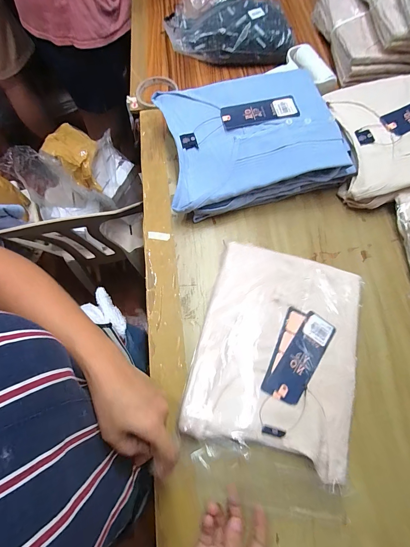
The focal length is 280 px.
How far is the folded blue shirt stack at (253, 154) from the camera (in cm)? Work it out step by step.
Edges: (171, 205), (356, 170)
Physical span ≈ 31.3 cm
Span in the image = √((356 - 171)² + (205 - 170)²) = 188 px
Depth = focal length · physical span / span in the image = 280 · 31.3 / 188 = 46.6 cm
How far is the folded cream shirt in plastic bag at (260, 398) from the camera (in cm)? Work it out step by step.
Edges: (291, 256), (270, 511)
Physical span ≈ 33.1 cm
Span in the image = √((291 - 270)² + (511 - 256)²) = 256 px
Depth = focal length · physical span / span in the image = 280 · 33.1 / 256 = 36.2 cm
